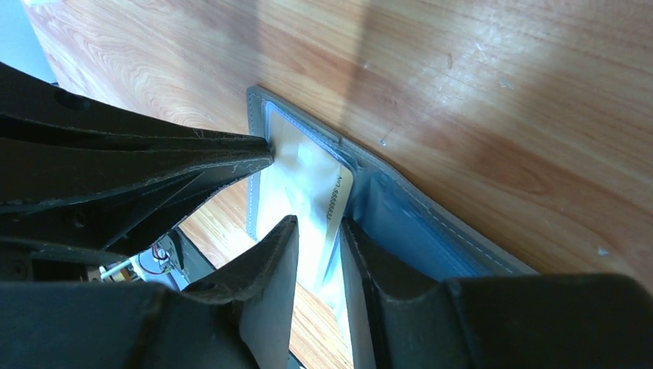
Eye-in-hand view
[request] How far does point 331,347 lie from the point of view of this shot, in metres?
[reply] 0.230 m
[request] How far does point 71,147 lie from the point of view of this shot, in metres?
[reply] 0.100 m
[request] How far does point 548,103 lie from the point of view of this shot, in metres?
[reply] 0.077 m
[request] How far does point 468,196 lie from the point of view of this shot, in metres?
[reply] 0.103 m
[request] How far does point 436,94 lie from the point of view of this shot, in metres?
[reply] 0.095 m
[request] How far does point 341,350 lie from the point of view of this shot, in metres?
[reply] 0.221 m
